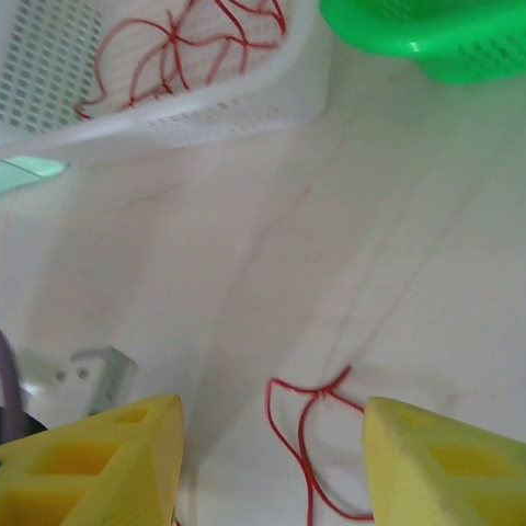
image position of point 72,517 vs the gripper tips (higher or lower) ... lower
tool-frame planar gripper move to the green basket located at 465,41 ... right: 3.2 inches, up: 3.0 inches
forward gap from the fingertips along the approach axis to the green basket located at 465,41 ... 5.5 inches
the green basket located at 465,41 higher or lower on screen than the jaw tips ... higher
